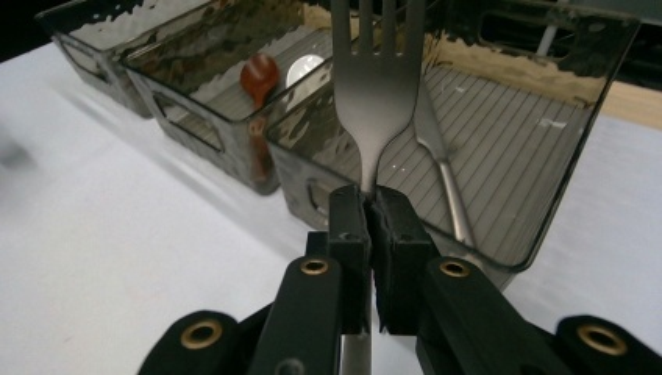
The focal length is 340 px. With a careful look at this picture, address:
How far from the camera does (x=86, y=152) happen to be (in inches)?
12.96

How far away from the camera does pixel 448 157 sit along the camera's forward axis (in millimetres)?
281

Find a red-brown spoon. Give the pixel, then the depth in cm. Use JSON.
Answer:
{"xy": [259, 74], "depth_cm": 35.4}

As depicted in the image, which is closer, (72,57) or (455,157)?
(455,157)

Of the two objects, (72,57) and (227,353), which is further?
(72,57)

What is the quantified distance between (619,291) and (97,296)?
33.1 centimetres

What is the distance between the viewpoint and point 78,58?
0.36m

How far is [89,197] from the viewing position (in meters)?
0.29

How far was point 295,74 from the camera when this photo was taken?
34.7cm

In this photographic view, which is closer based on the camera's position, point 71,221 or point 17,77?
point 71,221

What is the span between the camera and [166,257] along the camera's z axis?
0.24 meters

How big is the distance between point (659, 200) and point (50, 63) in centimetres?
67.5

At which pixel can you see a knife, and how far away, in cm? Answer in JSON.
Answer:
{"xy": [439, 149], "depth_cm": 28.3}

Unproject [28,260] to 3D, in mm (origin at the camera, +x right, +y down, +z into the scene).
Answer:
(-227, 55, 254)

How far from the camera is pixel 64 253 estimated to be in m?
0.25

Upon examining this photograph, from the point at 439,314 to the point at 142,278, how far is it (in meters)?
0.23

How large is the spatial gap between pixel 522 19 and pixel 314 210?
0.26m

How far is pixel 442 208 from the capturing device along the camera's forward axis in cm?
24.9

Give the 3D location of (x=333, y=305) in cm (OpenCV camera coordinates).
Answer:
(0.0, 2.0, 5.8)

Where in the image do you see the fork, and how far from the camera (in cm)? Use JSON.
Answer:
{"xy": [377, 85], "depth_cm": 8.4}
